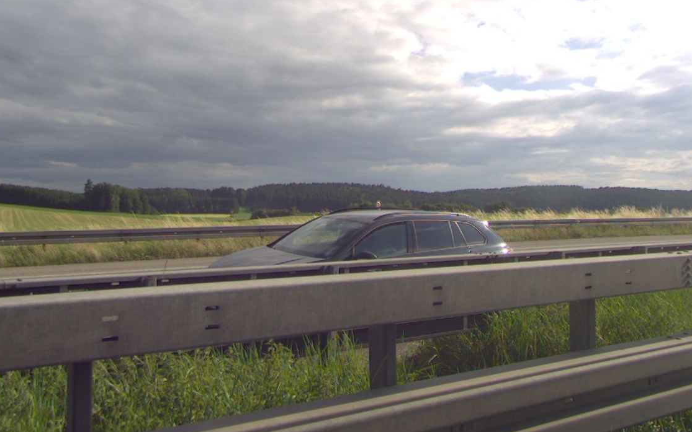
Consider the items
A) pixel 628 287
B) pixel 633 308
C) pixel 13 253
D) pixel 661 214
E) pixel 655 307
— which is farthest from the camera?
pixel 661 214

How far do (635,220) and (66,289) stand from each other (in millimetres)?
26445

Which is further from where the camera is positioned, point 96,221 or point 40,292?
point 96,221

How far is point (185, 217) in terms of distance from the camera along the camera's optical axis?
55.9ft

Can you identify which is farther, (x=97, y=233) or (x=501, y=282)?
(x=97, y=233)

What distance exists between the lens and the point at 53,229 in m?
14.2

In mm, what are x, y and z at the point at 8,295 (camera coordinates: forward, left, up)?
(8805, 5083, -1161)

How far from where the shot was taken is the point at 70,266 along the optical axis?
39.6 feet

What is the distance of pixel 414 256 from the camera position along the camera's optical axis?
204 inches

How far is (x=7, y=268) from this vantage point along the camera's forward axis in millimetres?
11919

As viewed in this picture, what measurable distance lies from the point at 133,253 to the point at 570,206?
794 inches

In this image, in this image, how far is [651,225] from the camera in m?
28.9

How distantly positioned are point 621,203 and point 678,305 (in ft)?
82.6

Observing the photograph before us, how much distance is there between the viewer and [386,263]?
16.9 ft

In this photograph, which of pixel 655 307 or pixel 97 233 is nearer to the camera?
pixel 655 307

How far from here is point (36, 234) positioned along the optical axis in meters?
14.0

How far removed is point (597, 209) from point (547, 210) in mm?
3329

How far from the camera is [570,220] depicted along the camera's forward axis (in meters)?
25.5

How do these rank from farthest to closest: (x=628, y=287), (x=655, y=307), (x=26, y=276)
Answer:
(x=26, y=276)
(x=655, y=307)
(x=628, y=287)

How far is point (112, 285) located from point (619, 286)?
8.60m

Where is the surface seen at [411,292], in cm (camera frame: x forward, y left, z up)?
(807, -82, -95)

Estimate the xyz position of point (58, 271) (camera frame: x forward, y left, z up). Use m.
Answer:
(11.22, 5.49, -1.03)

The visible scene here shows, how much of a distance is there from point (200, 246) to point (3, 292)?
23.6 ft
